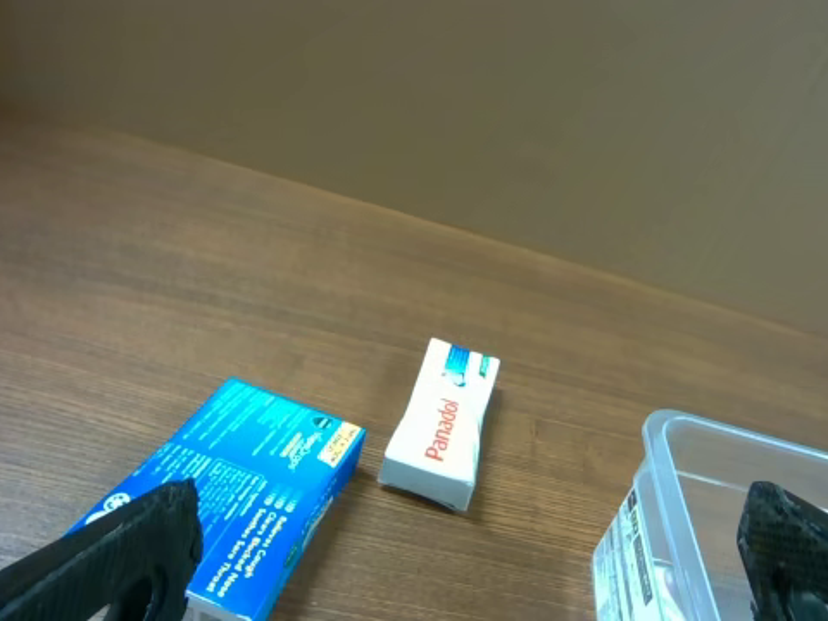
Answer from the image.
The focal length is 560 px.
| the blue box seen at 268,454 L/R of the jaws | Left. |
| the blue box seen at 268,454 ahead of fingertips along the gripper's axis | 13.3 cm. |
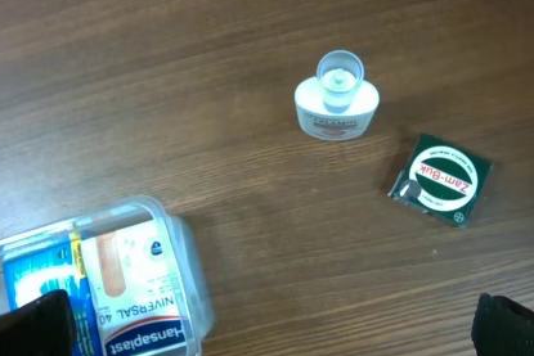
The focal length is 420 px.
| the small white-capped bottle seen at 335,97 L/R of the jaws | Right. |
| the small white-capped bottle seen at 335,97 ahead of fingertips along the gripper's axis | 21.6 cm. |
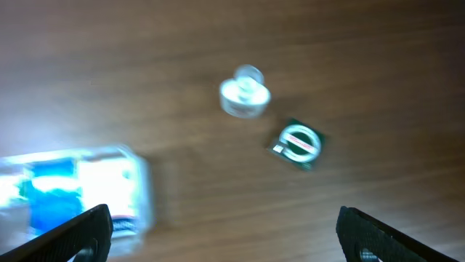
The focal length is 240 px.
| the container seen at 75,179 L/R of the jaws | Left. |
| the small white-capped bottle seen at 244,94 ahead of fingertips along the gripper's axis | 21.0 cm. |
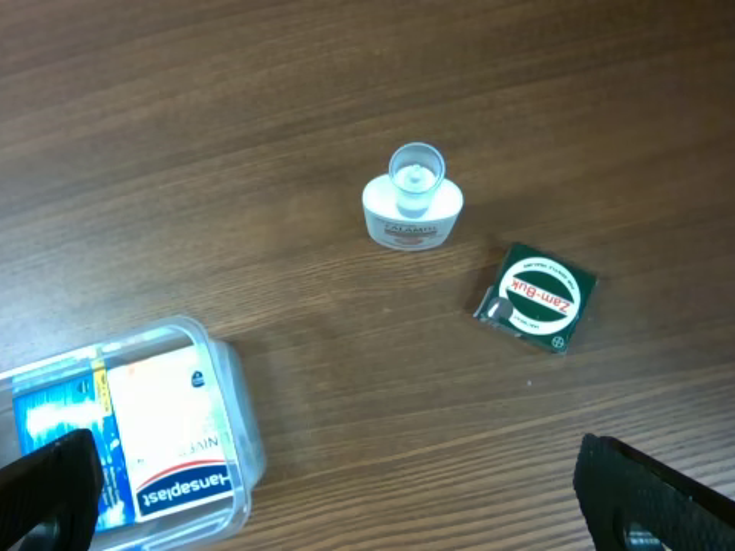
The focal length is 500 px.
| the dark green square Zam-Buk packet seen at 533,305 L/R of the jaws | Right. |
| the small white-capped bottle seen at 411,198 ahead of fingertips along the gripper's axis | 20.6 cm. |
